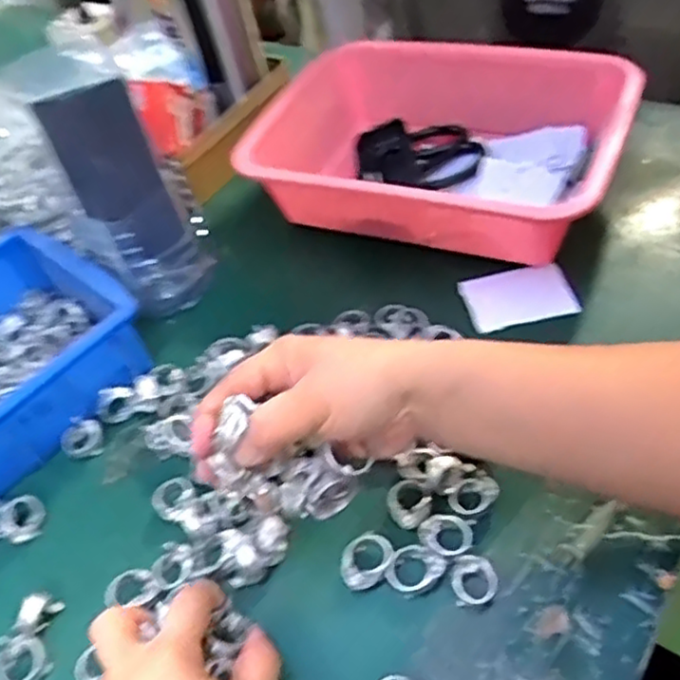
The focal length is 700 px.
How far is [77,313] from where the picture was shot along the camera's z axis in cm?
57.3

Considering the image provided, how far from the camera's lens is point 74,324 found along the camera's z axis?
0.568 metres

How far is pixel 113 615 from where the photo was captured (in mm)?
361

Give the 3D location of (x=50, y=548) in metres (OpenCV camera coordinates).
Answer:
(-0.189, 0.136, 0.458)

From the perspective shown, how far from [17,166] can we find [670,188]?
1.853ft

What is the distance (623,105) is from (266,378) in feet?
1.190

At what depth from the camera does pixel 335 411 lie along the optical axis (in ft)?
1.098

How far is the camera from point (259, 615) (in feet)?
1.332

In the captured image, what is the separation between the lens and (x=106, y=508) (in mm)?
476

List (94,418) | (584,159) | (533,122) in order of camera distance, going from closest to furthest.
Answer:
1. (94,418)
2. (584,159)
3. (533,122)

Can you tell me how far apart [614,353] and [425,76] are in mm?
393

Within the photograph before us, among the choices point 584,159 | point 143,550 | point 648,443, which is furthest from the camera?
point 584,159

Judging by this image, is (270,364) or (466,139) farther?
(466,139)

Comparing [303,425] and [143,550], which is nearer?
[303,425]

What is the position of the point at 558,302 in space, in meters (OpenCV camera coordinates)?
(0.163, -0.028, 0.522)

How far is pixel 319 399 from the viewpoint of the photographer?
337 mm

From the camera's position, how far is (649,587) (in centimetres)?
38.4

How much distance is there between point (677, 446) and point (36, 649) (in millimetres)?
371

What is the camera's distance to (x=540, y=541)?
409mm

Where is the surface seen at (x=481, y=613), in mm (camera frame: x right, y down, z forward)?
(79, 153, 392)

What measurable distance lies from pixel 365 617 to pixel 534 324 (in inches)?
9.95

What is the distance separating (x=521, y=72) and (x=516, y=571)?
415 millimetres

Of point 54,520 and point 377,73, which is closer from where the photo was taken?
point 54,520
